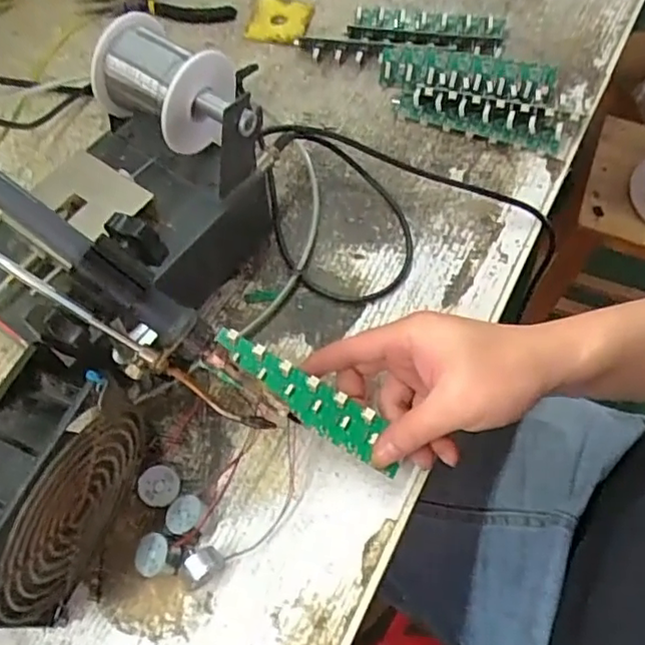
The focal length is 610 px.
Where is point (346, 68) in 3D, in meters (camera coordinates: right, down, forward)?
(0.021, -0.222, 0.539)

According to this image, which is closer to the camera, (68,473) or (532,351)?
(68,473)

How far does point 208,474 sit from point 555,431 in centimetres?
28.3

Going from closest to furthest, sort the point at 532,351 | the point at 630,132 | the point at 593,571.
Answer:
the point at 532,351 → the point at 593,571 → the point at 630,132

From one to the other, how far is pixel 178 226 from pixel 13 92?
261 millimetres

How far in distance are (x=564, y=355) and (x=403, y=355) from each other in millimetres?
90

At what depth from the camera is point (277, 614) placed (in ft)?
1.142

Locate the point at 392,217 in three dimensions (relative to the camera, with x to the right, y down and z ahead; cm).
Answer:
(5.3, -8.0, 47.0)

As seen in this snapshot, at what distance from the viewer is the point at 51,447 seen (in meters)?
0.277

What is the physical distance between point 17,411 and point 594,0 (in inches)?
23.26

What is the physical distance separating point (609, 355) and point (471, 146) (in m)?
0.222

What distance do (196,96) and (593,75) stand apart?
1.155ft

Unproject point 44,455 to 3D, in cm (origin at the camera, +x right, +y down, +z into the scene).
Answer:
(-12.5, 6.0, 27.4)

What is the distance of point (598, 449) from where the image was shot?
1.615 feet

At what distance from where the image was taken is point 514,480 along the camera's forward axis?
0.492 metres

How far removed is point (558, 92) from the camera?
1.701 ft

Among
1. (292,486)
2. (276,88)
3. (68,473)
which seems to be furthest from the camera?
(276,88)

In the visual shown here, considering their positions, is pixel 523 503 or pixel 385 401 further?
pixel 523 503

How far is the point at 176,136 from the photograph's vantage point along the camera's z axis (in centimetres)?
38.0

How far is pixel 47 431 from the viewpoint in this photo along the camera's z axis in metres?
0.285

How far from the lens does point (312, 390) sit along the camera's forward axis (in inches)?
14.96

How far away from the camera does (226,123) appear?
366 millimetres

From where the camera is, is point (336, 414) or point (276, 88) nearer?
point (336, 414)
